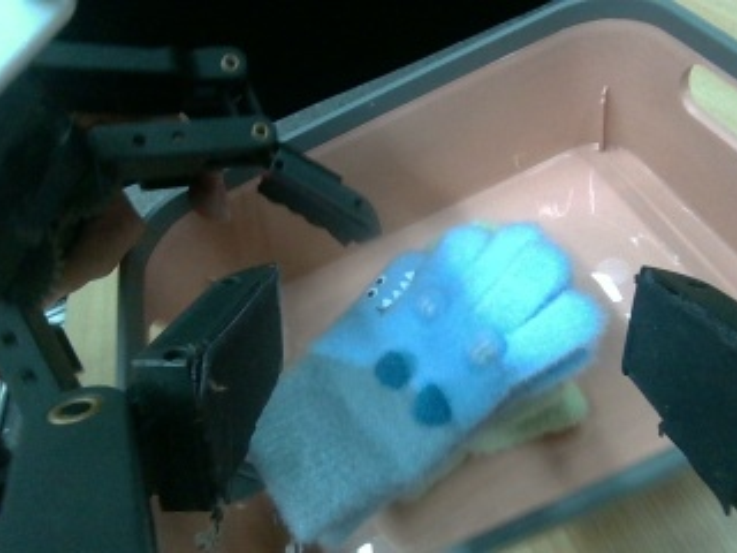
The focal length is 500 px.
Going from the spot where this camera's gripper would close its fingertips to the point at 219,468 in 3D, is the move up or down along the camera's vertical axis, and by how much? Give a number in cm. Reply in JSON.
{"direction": "down", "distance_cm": 2.1}

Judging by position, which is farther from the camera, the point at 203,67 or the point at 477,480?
the point at 477,480

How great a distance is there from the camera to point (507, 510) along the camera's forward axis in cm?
20.0

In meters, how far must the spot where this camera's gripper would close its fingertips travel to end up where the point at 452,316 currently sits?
0.07

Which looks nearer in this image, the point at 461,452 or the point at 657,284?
the point at 657,284

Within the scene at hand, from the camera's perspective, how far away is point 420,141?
257mm

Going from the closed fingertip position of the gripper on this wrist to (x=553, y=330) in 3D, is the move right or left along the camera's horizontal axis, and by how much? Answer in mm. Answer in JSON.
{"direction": "right", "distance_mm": 44}

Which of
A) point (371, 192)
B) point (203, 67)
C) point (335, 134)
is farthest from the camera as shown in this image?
point (371, 192)

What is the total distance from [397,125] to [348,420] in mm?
146

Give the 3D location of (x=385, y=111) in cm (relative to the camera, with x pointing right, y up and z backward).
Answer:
(0.9, 8.0, -24.2)

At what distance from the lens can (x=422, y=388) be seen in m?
0.17

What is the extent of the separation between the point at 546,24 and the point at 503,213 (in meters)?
0.10

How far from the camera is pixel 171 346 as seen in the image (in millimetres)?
71

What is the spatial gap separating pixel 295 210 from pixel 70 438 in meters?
0.12

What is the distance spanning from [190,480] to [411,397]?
4.30 inches

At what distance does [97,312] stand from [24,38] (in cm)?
25.8

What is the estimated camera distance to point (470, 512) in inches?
8.06

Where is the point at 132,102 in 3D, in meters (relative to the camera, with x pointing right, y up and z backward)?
(-0.069, 0.052, -0.153)

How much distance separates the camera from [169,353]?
6.9 cm

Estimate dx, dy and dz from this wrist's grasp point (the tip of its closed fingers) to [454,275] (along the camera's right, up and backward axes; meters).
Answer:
(0.016, 0.007, -0.077)

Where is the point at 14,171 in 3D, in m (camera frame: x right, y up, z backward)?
(-0.088, 0.026, -0.130)

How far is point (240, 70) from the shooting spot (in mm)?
156

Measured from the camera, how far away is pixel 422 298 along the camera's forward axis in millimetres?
191

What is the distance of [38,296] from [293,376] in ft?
0.31

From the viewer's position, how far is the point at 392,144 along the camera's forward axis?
0.832 feet

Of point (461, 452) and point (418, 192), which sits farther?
point (418, 192)

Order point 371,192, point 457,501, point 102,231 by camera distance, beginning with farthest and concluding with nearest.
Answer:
1. point 371,192
2. point 457,501
3. point 102,231
